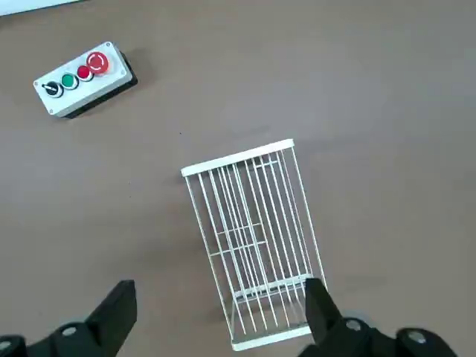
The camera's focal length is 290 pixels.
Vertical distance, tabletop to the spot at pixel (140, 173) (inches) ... 0.0
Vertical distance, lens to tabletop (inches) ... 24.3
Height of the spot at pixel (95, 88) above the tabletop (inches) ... 2.6
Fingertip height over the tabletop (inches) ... 18.4
